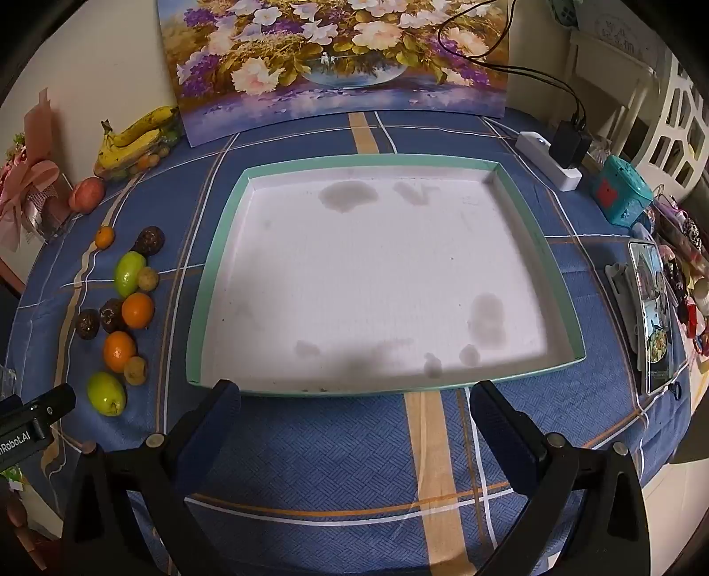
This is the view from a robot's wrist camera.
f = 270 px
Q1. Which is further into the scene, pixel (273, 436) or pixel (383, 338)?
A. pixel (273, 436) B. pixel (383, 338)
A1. B

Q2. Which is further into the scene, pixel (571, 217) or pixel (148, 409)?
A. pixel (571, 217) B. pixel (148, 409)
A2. A

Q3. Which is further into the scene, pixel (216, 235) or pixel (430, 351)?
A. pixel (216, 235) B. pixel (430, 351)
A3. A

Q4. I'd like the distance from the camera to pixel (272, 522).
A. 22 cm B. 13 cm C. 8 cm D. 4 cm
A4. B

